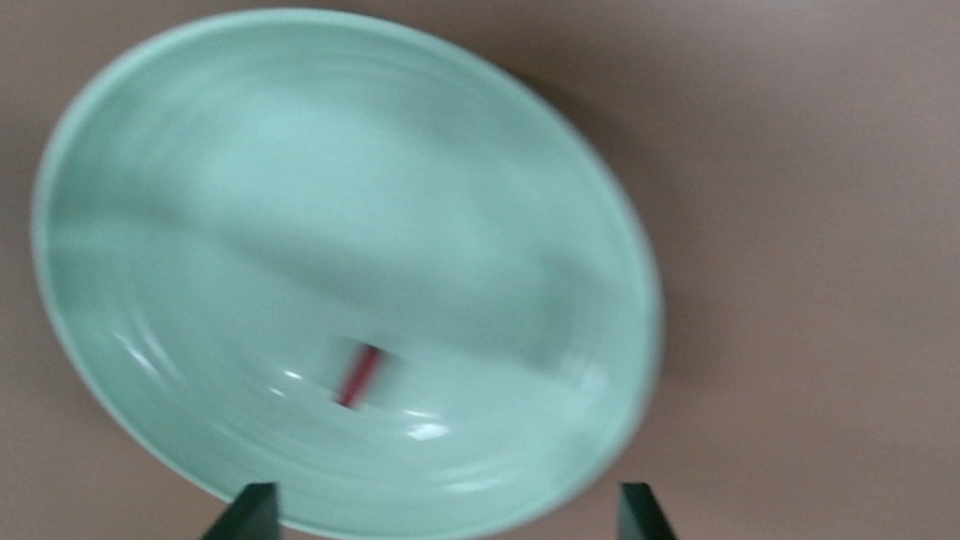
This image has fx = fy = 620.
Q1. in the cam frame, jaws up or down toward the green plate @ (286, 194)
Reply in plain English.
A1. Head up to aim at the green plate.

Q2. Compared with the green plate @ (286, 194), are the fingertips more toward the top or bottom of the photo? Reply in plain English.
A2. The fingertips are closer to the bottom edge than the green plate @ (286, 194).

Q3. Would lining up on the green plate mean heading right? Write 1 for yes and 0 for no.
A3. 0

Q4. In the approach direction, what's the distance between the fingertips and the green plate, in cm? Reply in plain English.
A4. Something like 4.1cm.

